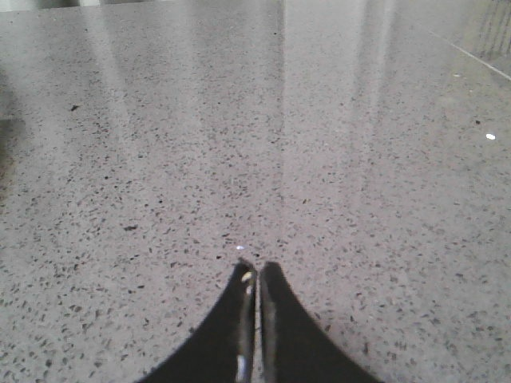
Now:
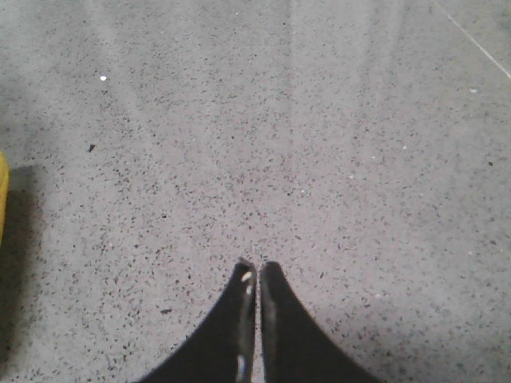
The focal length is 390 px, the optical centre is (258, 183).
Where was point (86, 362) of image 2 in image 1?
[31, 270]
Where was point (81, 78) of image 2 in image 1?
[75, 63]
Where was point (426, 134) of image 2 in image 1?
[413, 102]
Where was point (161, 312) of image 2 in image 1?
[125, 229]
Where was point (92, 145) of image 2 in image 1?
[75, 106]
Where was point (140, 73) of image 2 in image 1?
[134, 61]
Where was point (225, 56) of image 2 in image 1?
[217, 52]
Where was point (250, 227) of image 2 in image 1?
[230, 166]
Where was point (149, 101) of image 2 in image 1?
[139, 78]
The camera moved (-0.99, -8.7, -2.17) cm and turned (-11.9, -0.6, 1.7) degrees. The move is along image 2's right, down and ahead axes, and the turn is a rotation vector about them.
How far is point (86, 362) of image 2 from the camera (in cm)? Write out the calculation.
Match in image 1: (31, 270)
Lens distortion: small
Corrected for the turn = (31, 270) rotated by (11.9, 0.6, -1.7) degrees = (44, 194)
Disparity in y = 194 - 362 = -168 px
Pixels from centre = 194 - 183 = 11 px
Depth = (focal length × move down - pixels from centre × move ahead) / disparity = (390 × (-8.7) - 11 × (-2.17)) / (-168) = (-3393 - (-23.87)) / (-168) = -3369.13 / (-168) = 20.1 cm
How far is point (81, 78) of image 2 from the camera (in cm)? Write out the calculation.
Match in image 1: (75, 63)
Lens distortion: small
Corrected for the turn = (75, 63) rotated by (11.9, 0.6, -1.7) degrees = (59, -26)
Disparity in y = -26 - 78 = -104 px
Pixels from centre = -26 - 183 = -209 px
Depth = (focal length × move down - pixels from centre × move ahead) / disparity = (390 × (-8.7) - (-209) × (-2.17)) / (-104) = (-3393 - 453.53) / (-104) = -3846.53 / (-104) = 37.0 cm
